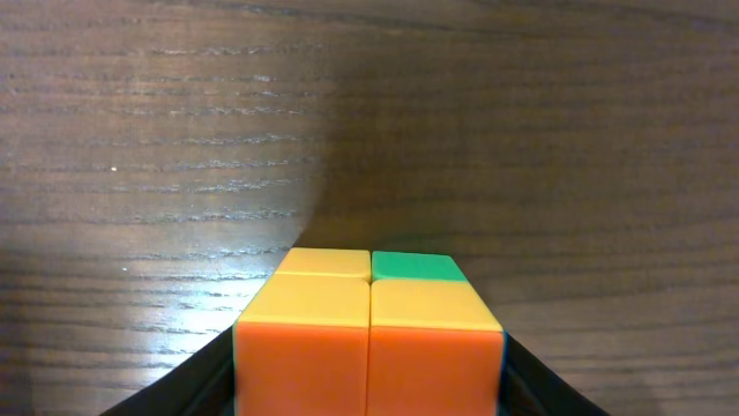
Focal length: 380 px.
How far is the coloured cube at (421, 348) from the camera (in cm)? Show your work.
True span ~ 2.5 cm
Edge pixels: (369, 346), (503, 352)
Span in the image = sqrt((503 - 369)**2 + (352 - 346)**2) = 134 px
Depth = focal length * true span / span in the image = 380 * 2.5 / 134 = 7.1 cm
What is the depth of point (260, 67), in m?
0.11
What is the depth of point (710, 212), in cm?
11.6
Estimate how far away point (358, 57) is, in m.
0.11
